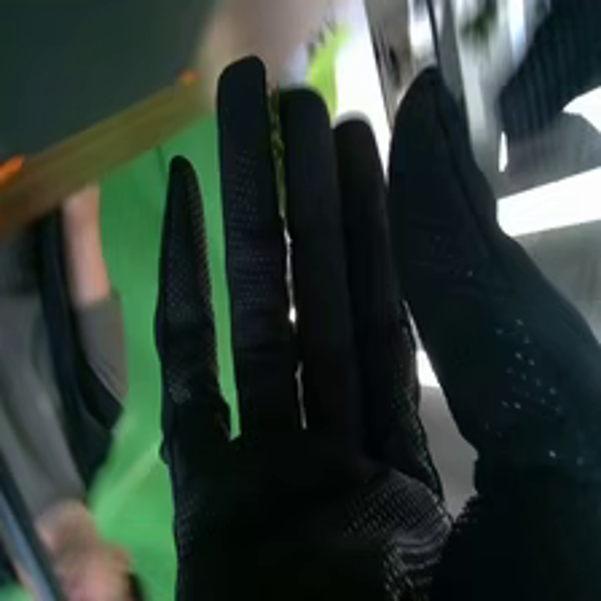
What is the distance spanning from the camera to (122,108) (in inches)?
10.57

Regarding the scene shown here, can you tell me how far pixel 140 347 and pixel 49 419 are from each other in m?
0.493

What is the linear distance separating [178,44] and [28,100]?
0.343 ft

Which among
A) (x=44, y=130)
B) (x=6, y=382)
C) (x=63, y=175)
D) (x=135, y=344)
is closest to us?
(x=44, y=130)

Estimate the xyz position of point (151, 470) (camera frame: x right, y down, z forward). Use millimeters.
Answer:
(-599, 383, 1189)

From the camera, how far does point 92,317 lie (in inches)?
27.97

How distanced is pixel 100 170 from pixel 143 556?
3.672 ft

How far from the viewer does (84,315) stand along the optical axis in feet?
2.298

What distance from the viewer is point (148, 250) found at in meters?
1.169

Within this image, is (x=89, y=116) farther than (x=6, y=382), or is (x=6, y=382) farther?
(x=6, y=382)

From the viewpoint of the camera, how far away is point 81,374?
0.705 metres

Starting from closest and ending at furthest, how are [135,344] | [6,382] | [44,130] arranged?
1. [44,130]
2. [6,382]
3. [135,344]

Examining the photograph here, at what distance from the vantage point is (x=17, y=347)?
63.0 centimetres

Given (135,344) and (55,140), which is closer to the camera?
(55,140)

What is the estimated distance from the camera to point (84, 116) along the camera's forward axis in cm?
24.1

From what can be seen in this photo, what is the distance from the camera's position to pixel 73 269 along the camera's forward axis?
68.2 centimetres

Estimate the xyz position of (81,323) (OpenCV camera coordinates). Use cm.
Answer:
(-51.6, 3.3, 70.0)

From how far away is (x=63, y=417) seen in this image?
0.684 metres

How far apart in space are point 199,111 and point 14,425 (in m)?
0.586

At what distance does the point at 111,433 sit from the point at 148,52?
688mm

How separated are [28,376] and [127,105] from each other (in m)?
0.598

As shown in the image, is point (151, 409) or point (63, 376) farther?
point (151, 409)

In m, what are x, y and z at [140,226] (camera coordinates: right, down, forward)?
(-0.619, -0.154, 1.147)
